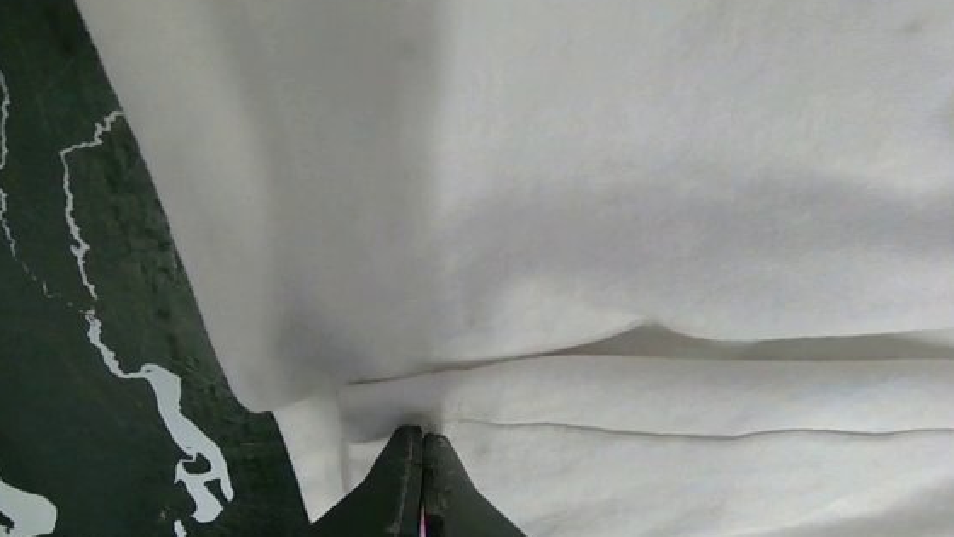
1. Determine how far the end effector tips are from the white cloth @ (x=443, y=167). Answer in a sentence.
The gap from the gripper tips to the white cloth is around 6.2 cm.
